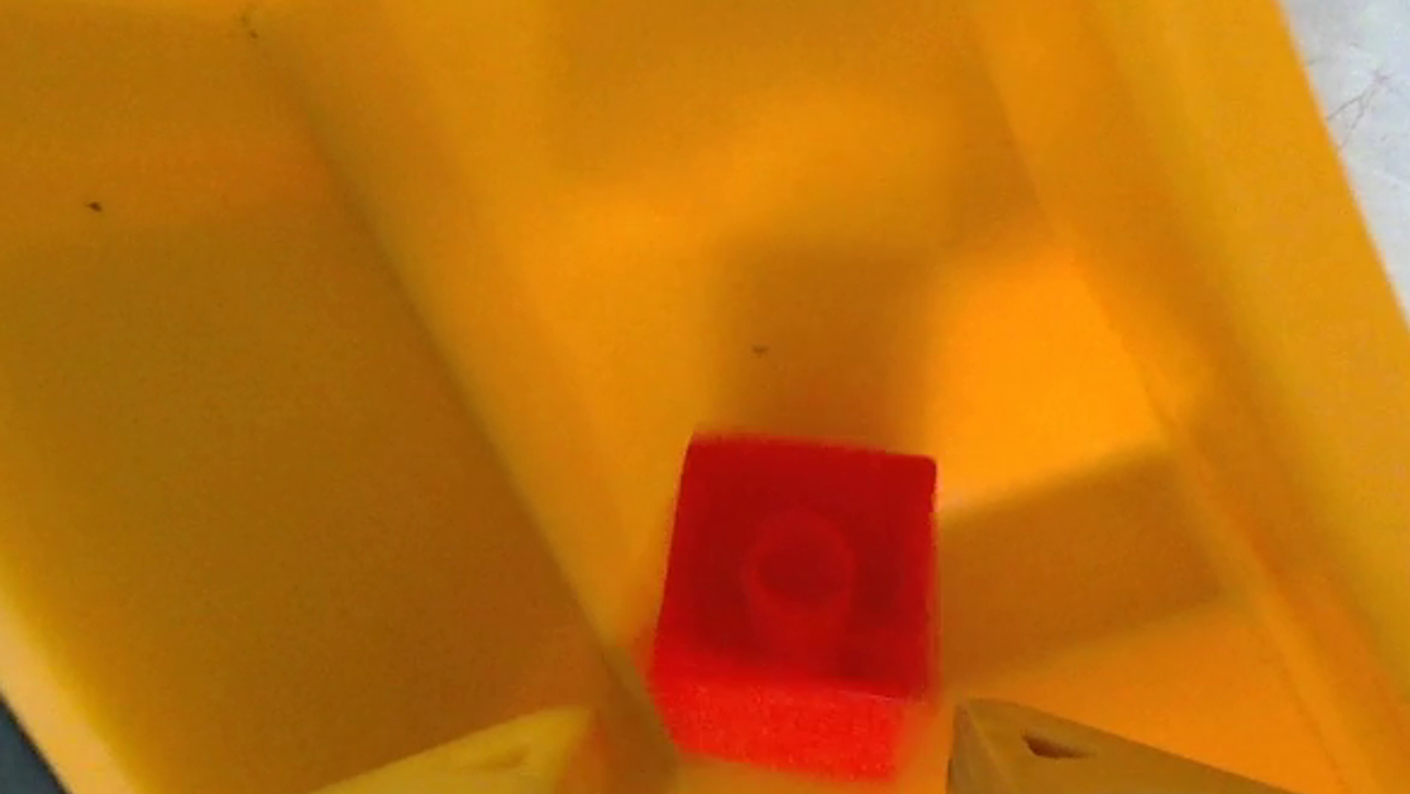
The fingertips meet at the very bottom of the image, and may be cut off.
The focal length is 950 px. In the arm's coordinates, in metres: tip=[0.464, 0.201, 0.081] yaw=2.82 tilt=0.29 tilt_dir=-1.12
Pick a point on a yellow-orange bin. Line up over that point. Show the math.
Yellow-orange bin: pixel (482, 181)
Where the gripper would land: (848, 527)
Error right in the picture ≈ -0.057 m
Error up in the picture ≈ 0.054 m
Picture right, in the arm's axes = (cos(yaw), sin(yaw)) = (cos(2.82), sin(2.82)) = (-0.949, 0.316)
Picture up, in the arm's axes = (-sin(yaw), cos(yaw)) = (-0.316, -0.949)
Move = error right × picture right + error up × picture up = -0.057 × (-0.949, 0.316) + 0.054 × (-0.316, -0.949) = (0.037, -0.069) m
Goal = tip + move = (0.464, 0.201) + (0.037, -0.069) = (0.501, 0.132) m
Distance to move = √(0.037² + (-0.069)²) = 0.078 m
Lined up to begin with (within 0.02 m)? 0.078 ≥ 0.02, so no
